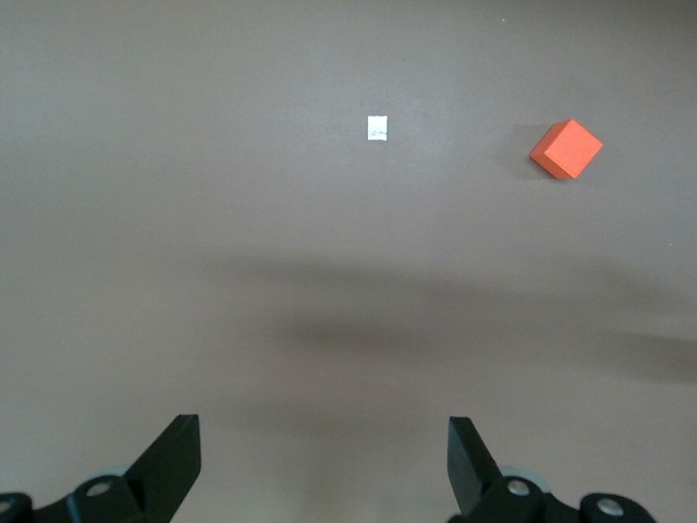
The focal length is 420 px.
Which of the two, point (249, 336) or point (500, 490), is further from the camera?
point (249, 336)

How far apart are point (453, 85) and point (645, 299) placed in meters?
0.383

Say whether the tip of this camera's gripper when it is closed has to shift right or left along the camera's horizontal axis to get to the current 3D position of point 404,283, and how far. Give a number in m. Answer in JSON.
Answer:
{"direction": "right", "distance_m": 0.082}

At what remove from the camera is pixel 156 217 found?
56.5 cm

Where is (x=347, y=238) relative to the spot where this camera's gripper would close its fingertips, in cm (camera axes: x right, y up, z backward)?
(0.5, 10.0, -39.8)

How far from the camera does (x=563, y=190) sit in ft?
1.770

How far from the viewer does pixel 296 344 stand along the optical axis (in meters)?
0.596

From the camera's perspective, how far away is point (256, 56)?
1.703 feet

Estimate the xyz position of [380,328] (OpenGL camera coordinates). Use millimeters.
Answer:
(40, -86, -587)

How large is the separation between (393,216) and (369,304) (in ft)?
0.408

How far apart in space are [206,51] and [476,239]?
0.416m

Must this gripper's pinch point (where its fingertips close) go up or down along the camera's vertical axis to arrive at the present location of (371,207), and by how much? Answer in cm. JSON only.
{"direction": "up", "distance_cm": 13.9}

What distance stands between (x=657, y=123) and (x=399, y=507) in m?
0.640

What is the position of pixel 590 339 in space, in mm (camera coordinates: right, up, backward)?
(330, -101, -579)

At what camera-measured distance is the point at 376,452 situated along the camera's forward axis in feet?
2.056

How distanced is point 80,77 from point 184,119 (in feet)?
0.462

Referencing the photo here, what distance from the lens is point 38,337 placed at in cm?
60.8

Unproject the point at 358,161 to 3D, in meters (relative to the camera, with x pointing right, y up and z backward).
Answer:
(0.009, 0.134, -0.541)

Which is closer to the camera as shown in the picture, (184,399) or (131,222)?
(131,222)

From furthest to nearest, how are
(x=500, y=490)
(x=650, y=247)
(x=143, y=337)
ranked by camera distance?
(x=143, y=337), (x=650, y=247), (x=500, y=490)

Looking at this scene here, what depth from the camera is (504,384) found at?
597 mm

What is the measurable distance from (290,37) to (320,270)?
29.4 centimetres

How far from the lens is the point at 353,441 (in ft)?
2.049

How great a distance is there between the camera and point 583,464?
0.619 metres

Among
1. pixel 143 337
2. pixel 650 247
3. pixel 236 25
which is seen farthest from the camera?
pixel 143 337

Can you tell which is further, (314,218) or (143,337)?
(143,337)

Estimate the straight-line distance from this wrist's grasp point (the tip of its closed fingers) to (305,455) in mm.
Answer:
522
